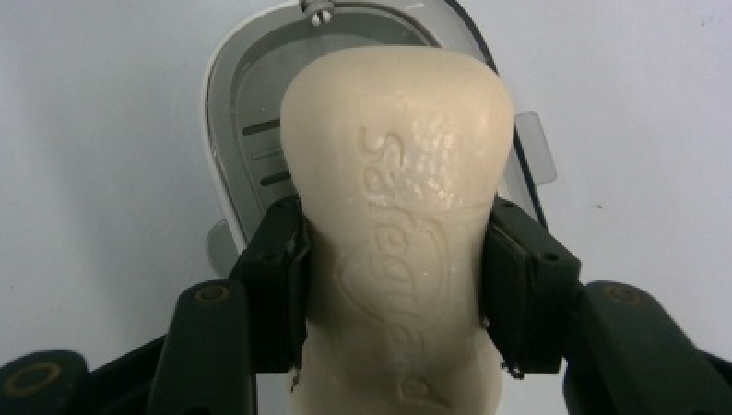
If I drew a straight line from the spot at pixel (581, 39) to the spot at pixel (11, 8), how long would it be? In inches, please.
About 9.2 in, straight-line.
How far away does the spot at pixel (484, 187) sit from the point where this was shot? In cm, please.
Somewhere near 8.3 cm.
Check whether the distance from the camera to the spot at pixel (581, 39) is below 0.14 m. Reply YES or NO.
NO
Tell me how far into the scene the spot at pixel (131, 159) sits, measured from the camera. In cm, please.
I'd estimate 15.4 cm.
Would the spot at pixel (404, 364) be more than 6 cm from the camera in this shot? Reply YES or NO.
YES
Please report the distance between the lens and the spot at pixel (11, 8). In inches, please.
Depth: 5.7 in.
